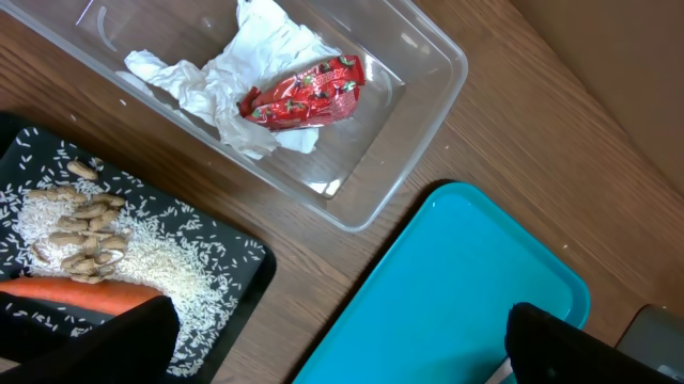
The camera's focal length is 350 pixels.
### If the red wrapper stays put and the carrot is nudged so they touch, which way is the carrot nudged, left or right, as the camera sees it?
right

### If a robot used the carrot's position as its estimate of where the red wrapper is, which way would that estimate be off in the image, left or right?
left

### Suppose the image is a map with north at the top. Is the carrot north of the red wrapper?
no

